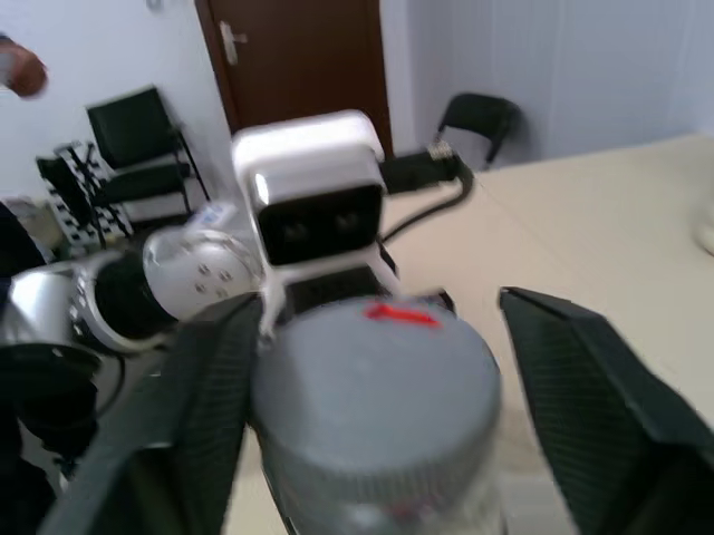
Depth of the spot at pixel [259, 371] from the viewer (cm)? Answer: The depth is 9.0 centimeters.
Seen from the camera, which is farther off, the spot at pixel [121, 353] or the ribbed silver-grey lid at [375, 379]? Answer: The spot at pixel [121, 353], I'd say.
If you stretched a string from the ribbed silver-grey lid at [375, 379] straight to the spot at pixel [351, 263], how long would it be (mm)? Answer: 89 millimeters
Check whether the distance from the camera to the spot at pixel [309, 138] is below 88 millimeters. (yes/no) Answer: no
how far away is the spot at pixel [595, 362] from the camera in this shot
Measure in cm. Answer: The depth is 6.7 centimeters.
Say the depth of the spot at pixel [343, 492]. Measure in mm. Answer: Close to 70 millimeters.
